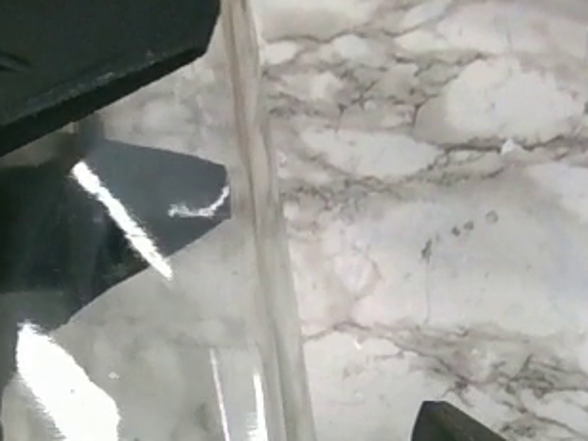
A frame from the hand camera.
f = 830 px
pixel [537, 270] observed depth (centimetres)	41.8
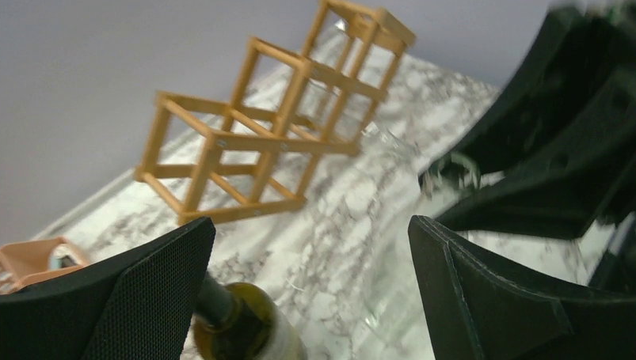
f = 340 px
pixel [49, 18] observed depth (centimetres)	49.4
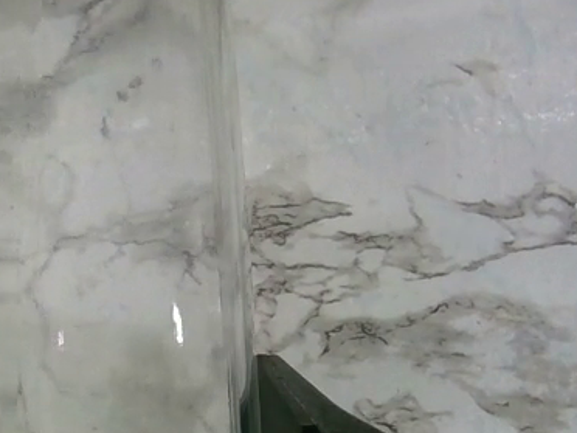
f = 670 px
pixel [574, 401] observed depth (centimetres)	26.8
